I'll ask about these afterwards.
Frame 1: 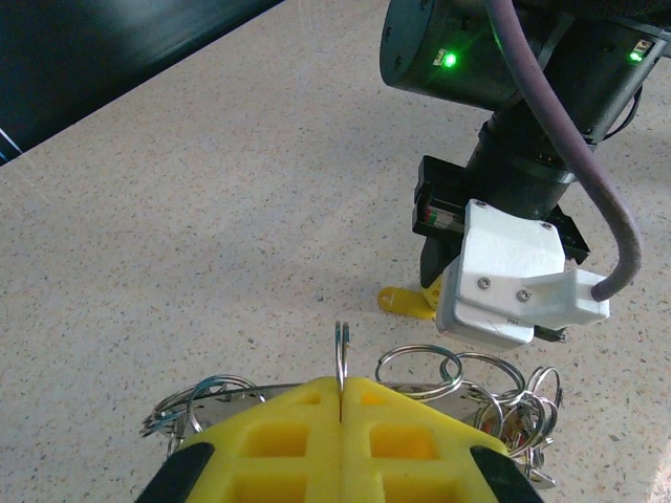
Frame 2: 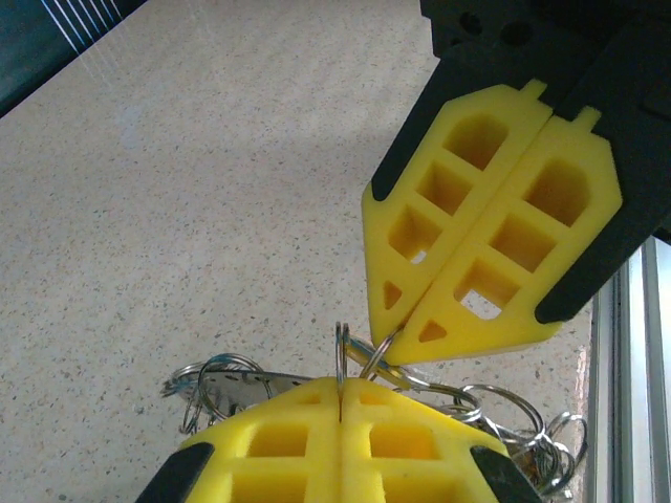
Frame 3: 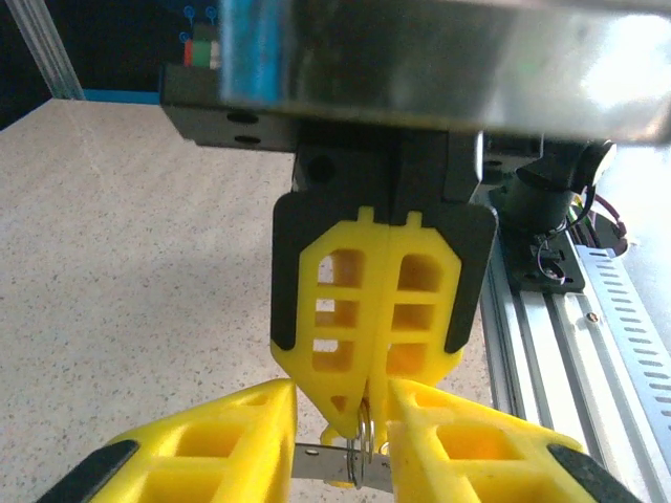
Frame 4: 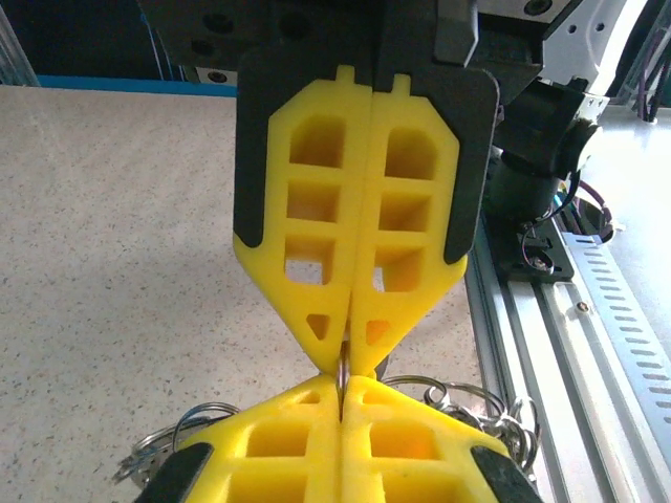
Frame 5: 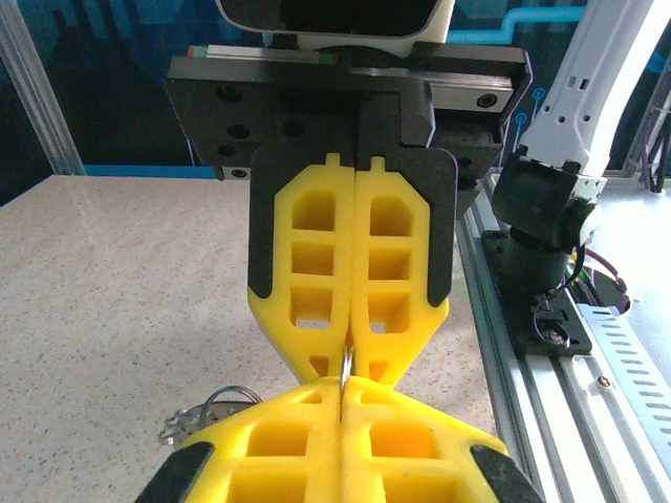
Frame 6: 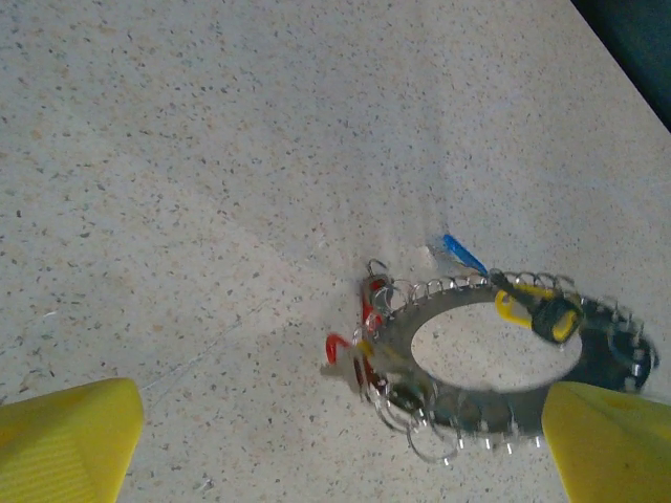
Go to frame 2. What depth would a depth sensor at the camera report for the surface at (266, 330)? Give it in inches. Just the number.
12.2
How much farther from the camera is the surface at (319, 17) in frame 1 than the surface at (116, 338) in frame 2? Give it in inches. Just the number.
11.6
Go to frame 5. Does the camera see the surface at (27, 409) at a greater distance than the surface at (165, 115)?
no
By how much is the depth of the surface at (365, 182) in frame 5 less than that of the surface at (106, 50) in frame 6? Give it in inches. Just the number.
4.4
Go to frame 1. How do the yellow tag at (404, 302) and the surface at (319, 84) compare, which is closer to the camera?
yellow tag at (404, 302)
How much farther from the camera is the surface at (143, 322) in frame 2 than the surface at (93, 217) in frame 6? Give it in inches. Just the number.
4.7
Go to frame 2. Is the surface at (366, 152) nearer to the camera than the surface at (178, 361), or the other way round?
surface at (178, 361)
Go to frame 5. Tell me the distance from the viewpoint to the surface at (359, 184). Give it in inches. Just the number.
4.1
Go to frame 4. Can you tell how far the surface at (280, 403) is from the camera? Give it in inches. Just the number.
3.1
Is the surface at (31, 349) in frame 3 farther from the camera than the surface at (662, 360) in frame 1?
yes
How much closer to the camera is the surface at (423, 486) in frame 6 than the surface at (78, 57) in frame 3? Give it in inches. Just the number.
17.1
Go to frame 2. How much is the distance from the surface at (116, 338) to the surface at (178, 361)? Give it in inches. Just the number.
2.4
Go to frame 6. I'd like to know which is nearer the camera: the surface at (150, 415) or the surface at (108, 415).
surface at (108, 415)
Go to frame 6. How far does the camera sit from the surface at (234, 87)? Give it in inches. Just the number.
9.8
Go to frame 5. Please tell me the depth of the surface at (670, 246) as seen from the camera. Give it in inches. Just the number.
20.0
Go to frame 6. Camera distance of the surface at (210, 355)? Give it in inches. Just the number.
9.0
